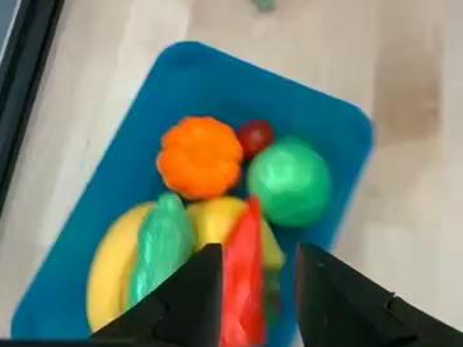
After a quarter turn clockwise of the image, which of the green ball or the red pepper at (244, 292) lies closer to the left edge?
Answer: The red pepper
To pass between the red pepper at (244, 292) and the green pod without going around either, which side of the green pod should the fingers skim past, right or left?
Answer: Right
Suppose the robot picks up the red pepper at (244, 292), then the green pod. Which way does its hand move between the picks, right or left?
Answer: Left
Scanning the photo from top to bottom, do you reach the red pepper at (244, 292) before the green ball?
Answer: No
